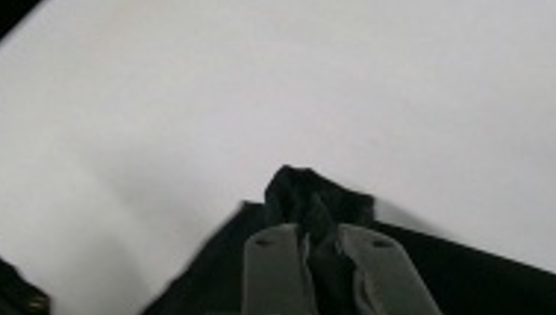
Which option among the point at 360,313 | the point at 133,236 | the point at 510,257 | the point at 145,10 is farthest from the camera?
the point at 145,10

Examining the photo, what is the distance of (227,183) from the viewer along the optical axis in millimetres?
291

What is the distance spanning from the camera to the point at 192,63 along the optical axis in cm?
37.6

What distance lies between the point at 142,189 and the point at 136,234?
2.9 centimetres

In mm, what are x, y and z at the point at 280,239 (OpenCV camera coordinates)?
(0, 14, 108)

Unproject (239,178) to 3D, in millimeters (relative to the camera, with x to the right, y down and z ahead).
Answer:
(-17, 10, 289)

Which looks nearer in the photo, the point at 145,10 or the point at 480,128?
the point at 480,128

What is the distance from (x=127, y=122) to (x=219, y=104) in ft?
0.214

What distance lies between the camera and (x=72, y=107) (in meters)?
0.415

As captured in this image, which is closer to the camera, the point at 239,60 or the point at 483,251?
the point at 483,251

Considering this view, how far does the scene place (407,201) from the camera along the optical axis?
23.8cm

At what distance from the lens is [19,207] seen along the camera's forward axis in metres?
0.369

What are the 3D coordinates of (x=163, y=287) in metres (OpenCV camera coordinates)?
(-0.049, 0.055, 0.267)

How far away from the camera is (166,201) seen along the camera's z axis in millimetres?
304

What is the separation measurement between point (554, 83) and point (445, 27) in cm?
6.3

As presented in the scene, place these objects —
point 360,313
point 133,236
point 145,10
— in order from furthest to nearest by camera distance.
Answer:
point 145,10
point 133,236
point 360,313

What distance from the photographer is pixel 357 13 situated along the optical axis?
0.328 meters

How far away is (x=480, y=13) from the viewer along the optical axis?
28.4cm

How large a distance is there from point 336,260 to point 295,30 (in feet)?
0.818

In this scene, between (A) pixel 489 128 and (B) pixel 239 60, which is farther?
(B) pixel 239 60

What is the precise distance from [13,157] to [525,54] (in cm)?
31.3

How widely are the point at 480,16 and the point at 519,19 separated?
0.017 meters

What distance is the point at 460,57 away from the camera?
0.897 feet
